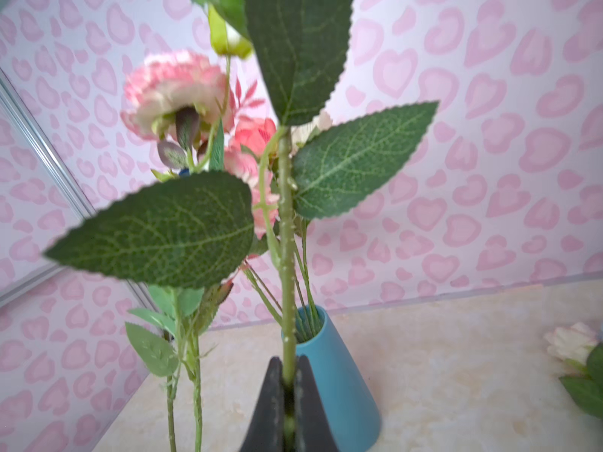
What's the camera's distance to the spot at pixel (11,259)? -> Looks like 581 millimetres.
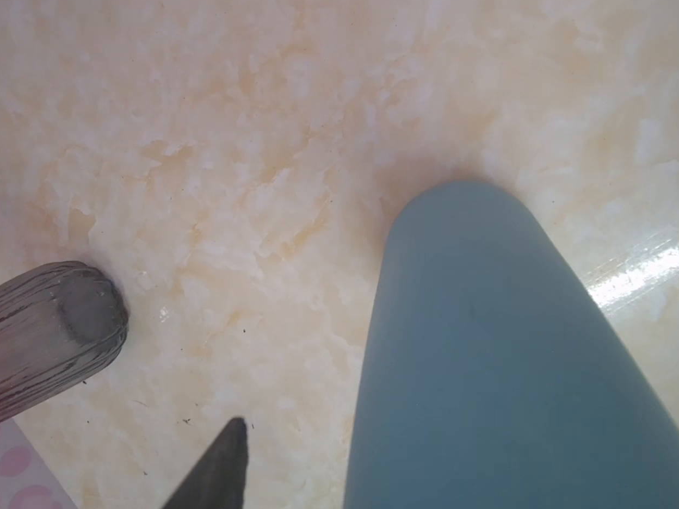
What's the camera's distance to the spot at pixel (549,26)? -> Looks like 202 millimetres.
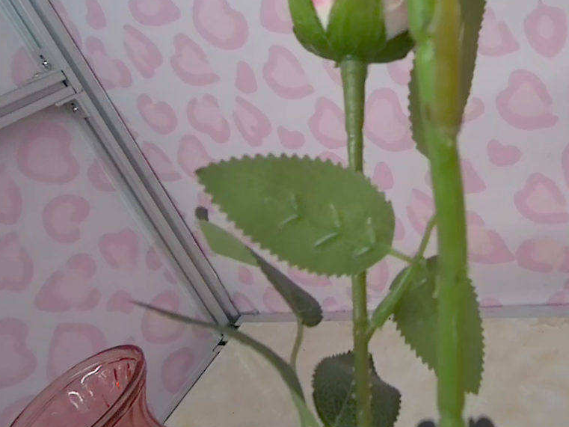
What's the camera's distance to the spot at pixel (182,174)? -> Looks like 790 millimetres.
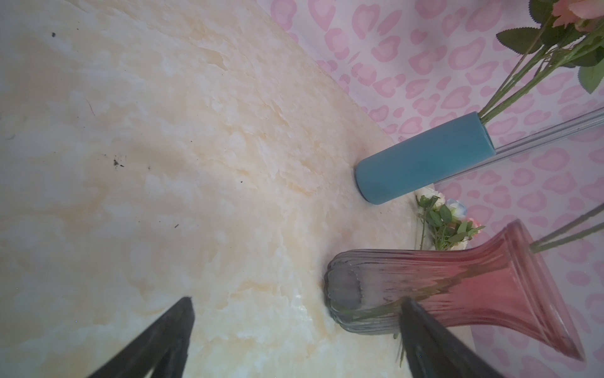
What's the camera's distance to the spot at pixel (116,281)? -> Looks like 168 millimetres.
